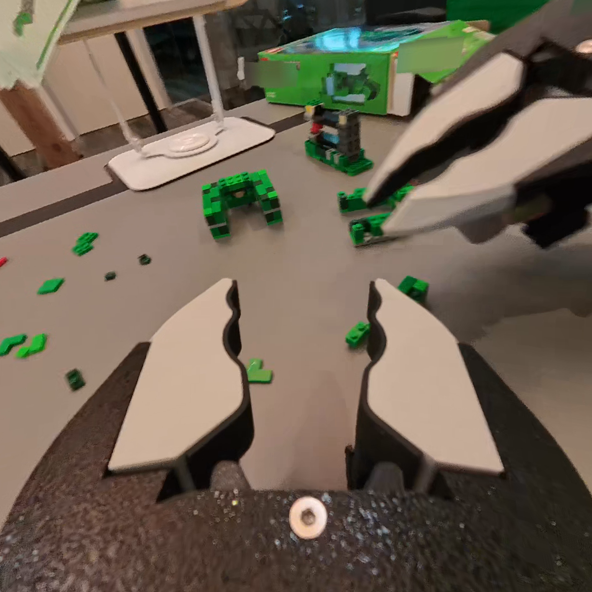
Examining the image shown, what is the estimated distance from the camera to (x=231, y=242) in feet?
0.980

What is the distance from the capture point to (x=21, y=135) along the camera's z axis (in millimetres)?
2886

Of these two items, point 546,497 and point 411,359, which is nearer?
point 546,497

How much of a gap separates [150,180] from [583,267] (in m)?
0.468

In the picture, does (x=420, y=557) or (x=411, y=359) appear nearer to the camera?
(x=420, y=557)

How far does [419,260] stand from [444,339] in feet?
0.550

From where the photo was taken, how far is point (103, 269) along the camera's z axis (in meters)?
0.298

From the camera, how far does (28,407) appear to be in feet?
0.663

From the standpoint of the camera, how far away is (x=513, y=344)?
18.2cm

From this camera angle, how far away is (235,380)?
0.079 m

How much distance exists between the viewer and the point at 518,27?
0.151m

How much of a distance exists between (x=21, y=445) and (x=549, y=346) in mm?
317

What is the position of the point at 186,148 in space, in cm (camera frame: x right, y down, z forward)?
(-16.0, -21.5, 46.4)

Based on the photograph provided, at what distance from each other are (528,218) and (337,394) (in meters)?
0.137

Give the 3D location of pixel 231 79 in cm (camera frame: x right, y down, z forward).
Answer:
(-67.5, -224.3, 330.9)

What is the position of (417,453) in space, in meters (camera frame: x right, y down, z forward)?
(0.025, 0.032, 0.062)

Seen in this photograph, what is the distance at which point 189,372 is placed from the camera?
3.20 inches

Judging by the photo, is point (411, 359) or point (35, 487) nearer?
point (35, 487)

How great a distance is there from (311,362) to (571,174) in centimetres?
15.2

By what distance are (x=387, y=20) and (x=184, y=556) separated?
1334 millimetres

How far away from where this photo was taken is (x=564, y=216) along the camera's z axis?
15.4 cm
